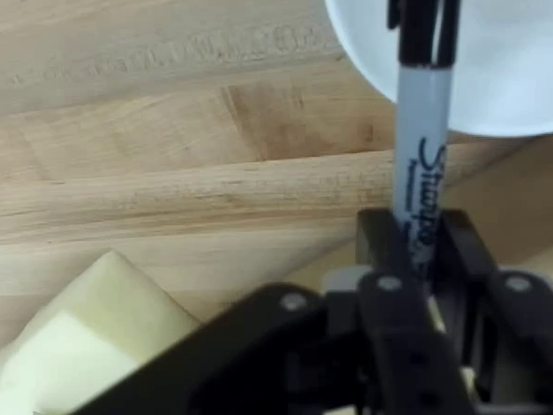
Input: Need to know the nearer one: the point at (344,159) or the point at (489,113).
Output: The point at (489,113)
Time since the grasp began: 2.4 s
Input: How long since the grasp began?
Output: 2.4 seconds
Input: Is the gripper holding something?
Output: Yes, it is.
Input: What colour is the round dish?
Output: White
Input: Give me the direct distance from the table at (276,117) to the point at (54,177). Report lengths in centimeters. A rough figure will do.
Output: 14 centimeters
Input: which one closer to camera, the point at (78,338) or the table at (276,117)?
Output: The table at (276,117)
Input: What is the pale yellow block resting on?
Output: The pale yellow block is on the wooden surface.
